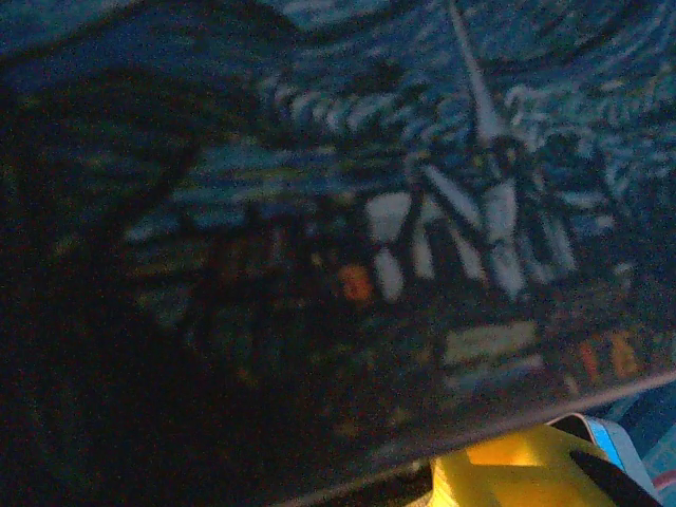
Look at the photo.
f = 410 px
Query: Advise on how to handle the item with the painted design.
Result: hold it by the edge, without scratching the picture
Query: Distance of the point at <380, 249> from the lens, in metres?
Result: 0.064 m.
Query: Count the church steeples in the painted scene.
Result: one
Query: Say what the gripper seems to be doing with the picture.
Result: reaching for it or holding it
